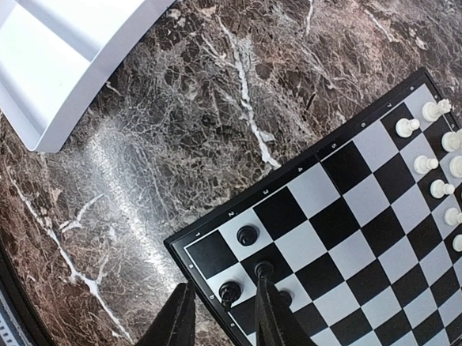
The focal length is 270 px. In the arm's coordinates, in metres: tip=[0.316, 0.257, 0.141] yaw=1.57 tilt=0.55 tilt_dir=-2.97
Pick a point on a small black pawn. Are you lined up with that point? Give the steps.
Small black pawn: at (246, 235)
Spot straight below the gripper: (240, 239)
Error right in the image ≈ 0.005 m
Error up in the image ≈ 0.003 m
Image right, in the arm's axes = (cos(yaw), sin(yaw)) = (cos(1.57), sin(1.57)) = (0.001, 1.000)
Image up, in the arm's axes = (-sin(yaw), cos(yaw)) = (-1.000, 0.001)
Move = error right × image right + error up × image up = 0.005 × (0.001, 1.000) + 0.003 × (-1.000, 0.001) = (-0.003, 0.005) m
Target = tip + move = (0.316, 0.257) + (-0.003, 0.005) = (0.313, 0.262) m
Distance to move = √((-0.003)² + 0.005²) = 0.006 m
Lined up (within 0.02 m)? 0.006 < 0.02, so yes
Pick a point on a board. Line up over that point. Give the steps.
Board: at (355, 237)
Spot straight below the gripper: (240, 239)
Error right in the image ≈ 0.093 m
Error up in the image ≈ -0.003 m
Image right, in the arm's axes = (cos(yaw), sin(yaw)) = (cos(1.57), sin(1.57)) = (0.001, 1.000)
Image up, in the arm's axes = (-sin(yaw), cos(yaw)) = (-1.000, 0.001)
Move = error right × image right + error up × image up = 0.093 × (0.001, 1.000) + (-0.003) × (-1.000, 0.001) = (0.003, 0.093) m
Target = tip + move = (0.316, 0.257) + (0.003, 0.093) = (0.319, 0.350) m
Distance to move = √(0.003² + 0.093²) = 0.093 m
Lined up before the move (within 0.02 m)? 0.093 ≥ 0.02, so no
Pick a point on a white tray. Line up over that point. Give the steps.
White tray: at (62, 26)
Spot straight below the gripper: (240, 239)
Error right in the image ≈ -0.212 m
Error up in the image ≈ 0.227 m
Image right, in the arm's axes = (cos(yaw), sin(yaw)) = (cos(1.57), sin(1.57)) = (0.001, 1.000)
Image up, in the arm's axes = (-sin(yaw), cos(yaw)) = (-1.000, 0.001)
Move = error right × image right + error up × image up = -0.212 × (0.001, 1.000) + 0.227 × (-1.000, 0.001) = (-0.227, -0.212) m
Target = tip + move = (0.316, 0.257) + (-0.227, -0.212) = (0.089, 0.045) m
Distance to move = √((-0.227)² + (-0.212)²) = 0.311 m
Lined up before the move (within 0.02 m)? 0.311 ≥ 0.02, so no
